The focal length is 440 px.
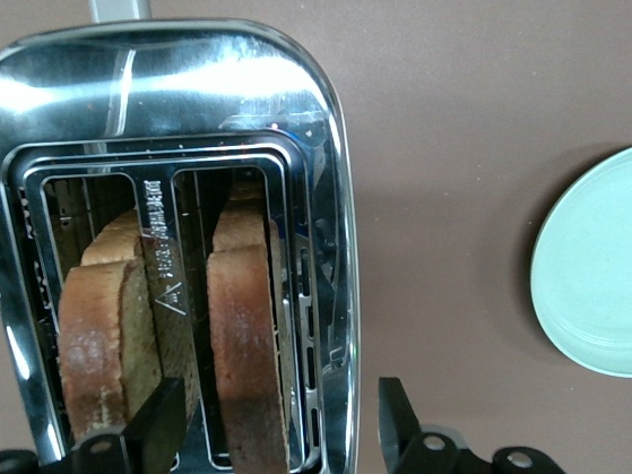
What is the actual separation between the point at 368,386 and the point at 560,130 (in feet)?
0.88

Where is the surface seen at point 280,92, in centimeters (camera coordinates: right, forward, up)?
(-1.3, 15.8, 5.3)

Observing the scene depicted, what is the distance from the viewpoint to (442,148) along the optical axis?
1.127 ft

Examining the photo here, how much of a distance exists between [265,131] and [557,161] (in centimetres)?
28.0

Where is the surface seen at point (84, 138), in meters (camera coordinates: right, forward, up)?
(-0.087, 0.161, 0.037)

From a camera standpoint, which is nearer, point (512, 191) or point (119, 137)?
point (119, 137)

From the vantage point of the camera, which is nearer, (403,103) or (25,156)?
(25,156)

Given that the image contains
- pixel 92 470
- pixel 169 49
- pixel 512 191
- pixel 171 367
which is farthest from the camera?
pixel 512 191

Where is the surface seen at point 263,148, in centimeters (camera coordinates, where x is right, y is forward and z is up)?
(-2.0, 16.5, 3.3)

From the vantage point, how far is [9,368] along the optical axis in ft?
1.30

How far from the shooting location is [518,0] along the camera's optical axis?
31.5 centimetres

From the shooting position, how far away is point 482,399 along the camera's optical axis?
15.96 inches

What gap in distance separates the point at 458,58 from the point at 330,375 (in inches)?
10.04

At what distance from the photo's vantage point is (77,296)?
0.14 meters

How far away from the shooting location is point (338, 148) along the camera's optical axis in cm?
16.6

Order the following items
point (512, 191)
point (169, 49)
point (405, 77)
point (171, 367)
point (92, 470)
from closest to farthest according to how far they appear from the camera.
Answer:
point (92, 470) → point (169, 49) → point (171, 367) → point (405, 77) → point (512, 191)

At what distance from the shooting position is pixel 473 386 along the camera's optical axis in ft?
1.32

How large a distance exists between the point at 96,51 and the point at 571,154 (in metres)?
0.34

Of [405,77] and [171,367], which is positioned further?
[405,77]

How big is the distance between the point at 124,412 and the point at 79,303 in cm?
3.9

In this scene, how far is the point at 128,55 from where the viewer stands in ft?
0.51

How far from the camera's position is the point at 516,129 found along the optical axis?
1.114ft

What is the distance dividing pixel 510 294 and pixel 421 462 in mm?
307
